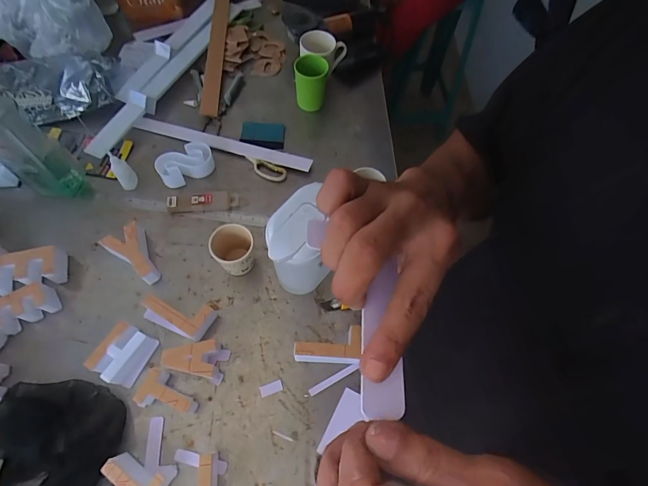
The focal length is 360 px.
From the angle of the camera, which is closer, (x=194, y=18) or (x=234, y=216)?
(x=234, y=216)

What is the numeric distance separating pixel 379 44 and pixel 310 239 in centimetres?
98.0

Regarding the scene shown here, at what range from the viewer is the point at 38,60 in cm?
88.0

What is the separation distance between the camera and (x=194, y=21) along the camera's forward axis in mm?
932

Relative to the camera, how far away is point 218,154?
810mm

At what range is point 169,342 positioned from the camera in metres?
0.635

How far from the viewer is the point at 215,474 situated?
0.538 metres

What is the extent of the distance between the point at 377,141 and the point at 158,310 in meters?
0.597

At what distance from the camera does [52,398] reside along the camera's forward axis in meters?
0.573

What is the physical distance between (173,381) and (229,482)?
0.602 ft

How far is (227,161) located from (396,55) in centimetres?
62.0

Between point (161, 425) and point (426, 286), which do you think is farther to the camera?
point (161, 425)

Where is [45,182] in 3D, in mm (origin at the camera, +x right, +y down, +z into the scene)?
(-547, -120, 702)

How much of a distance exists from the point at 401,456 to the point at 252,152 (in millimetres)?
729

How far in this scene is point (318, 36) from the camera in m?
0.854

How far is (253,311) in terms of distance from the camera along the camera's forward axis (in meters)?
0.651

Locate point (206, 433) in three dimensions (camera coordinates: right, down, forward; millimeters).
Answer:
(-186, 301, 564)

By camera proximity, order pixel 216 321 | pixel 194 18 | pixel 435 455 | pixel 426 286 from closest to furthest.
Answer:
1. pixel 435 455
2. pixel 426 286
3. pixel 216 321
4. pixel 194 18

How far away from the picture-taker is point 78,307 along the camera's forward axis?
0.644 meters

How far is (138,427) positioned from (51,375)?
183mm

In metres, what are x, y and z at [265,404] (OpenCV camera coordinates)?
(-0.095, 0.265, 0.584)

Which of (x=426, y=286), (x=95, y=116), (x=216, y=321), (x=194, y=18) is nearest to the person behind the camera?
(x=426, y=286)

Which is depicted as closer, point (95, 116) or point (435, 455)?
point (435, 455)
